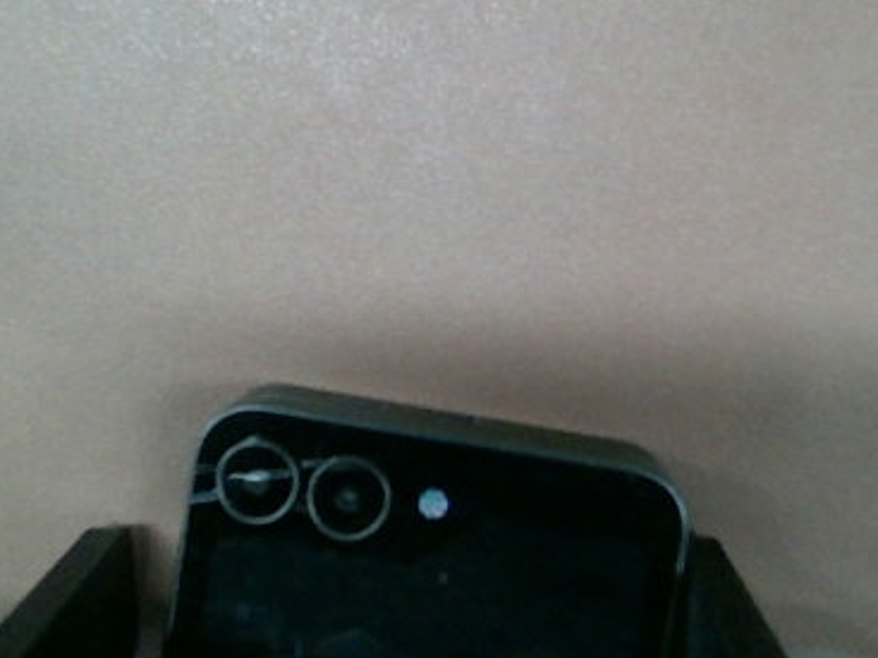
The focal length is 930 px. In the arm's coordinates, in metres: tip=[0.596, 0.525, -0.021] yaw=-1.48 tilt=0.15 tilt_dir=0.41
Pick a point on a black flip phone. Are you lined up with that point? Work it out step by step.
Black flip phone: at (419, 613)
Where the gripper would land: (411, 558)
Error right in the image ~ 0.004 m
Error up in the image ~ 0.005 m (measured in the arm's xy plane; from this camera angle, the point appears below the landing spot)
Image right, in the arm's axes = (cos(yaw), sin(yaw)) = (cos(-1.48), sin(-1.48)) = (0.091, -0.996)
Image up, in the arm's axes = (-sin(yaw), cos(yaw)) = (0.996, 0.091)
Move = error right * image right + error up * image up = 0.004 * (0.091, -0.996) + 0.005 * (0.996, 0.091) = (0.005, -0.004) m
Goal = tip + move = (0.596, 0.525) + (0.005, -0.004) = (0.601, 0.521) m
Length of the move = sqrt(0.005**2 + (-0.004)**2) = 0.006 m
Lined up (within 0.02 m)? 0.006 < 0.02, so yes
